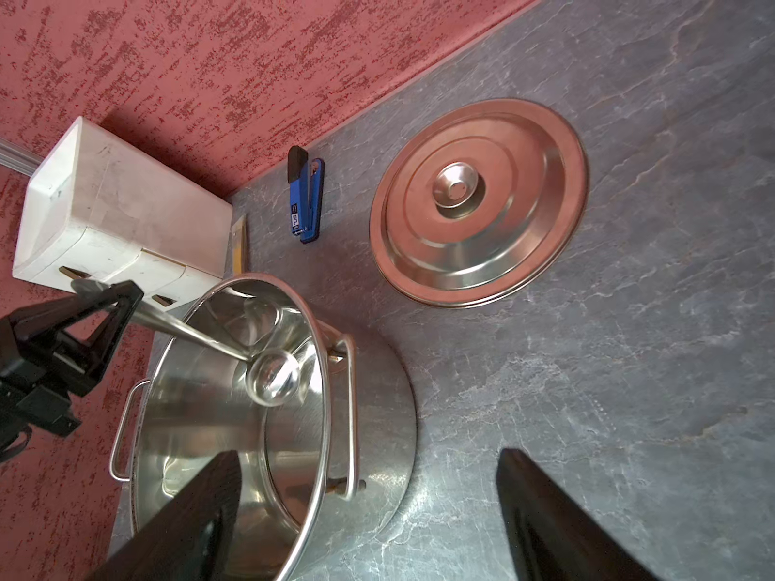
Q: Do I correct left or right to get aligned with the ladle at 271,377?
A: left
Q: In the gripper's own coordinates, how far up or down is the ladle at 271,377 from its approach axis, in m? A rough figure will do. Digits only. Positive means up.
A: -0.21
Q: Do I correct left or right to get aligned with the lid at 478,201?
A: right
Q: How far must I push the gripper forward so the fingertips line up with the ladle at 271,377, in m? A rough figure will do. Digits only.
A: 0.28
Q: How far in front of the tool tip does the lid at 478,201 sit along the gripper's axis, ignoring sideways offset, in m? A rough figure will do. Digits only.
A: 0.31
